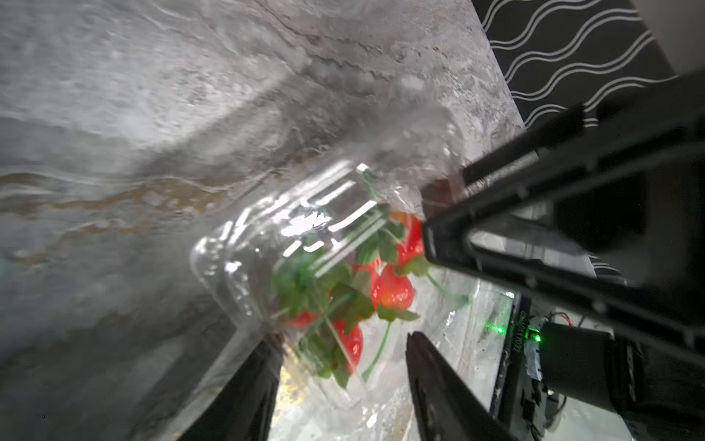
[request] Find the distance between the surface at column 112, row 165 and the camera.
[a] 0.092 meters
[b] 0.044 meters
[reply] [a] 0.092 meters
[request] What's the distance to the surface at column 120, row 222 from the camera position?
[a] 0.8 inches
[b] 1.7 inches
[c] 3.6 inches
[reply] [c] 3.6 inches
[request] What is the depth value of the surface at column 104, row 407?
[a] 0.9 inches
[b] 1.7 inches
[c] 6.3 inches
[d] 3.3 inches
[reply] [d] 3.3 inches
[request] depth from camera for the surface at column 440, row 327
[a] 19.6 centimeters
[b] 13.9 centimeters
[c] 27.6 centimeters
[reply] [a] 19.6 centimeters
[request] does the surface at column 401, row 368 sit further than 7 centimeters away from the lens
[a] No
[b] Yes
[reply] [b] Yes
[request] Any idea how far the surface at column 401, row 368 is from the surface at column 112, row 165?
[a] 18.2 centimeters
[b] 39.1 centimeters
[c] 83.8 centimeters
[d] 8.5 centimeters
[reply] [a] 18.2 centimeters
